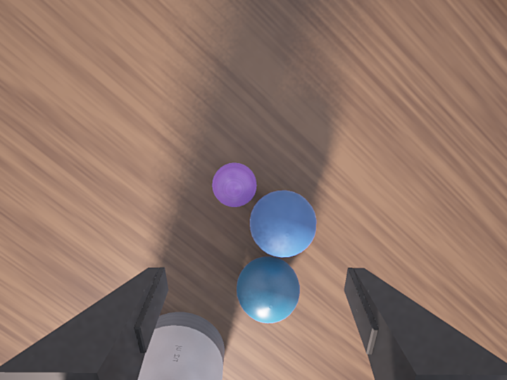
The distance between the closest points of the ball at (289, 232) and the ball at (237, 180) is 0.4 centimetres.
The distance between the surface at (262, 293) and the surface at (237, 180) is 6.6 centimetres.
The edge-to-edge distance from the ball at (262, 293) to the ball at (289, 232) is 0.4 centimetres.
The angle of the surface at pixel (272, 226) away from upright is 64 deg.
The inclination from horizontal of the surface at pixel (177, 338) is 90 deg.
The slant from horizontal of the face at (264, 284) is 37 deg.
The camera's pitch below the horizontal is 78 deg.
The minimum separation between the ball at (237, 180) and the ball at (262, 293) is 3.6 centimetres.
